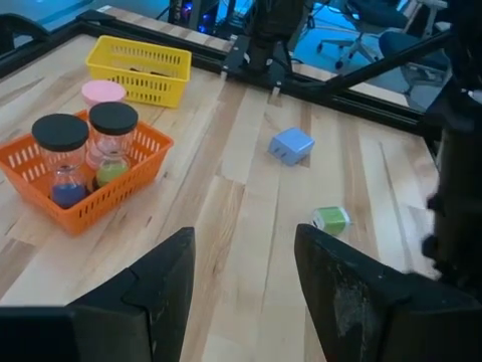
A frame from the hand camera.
(1) In a left-right flipped copy of this picture, which side would the pink cap at (x=101, y=91) be on relative to the small blue block at (x=291, y=144), right or left?
Solution: right
(2) Filling the blank in 'the pink cap at (x=101, y=91) is to the ___ of the small blue block at (x=291, y=144)', which word makes it true, right or left?
Solution: left
(3) In a selfie-style mirrored version of this photo, is the orange basket at (x=17, y=157) on the left side?
Solution: no
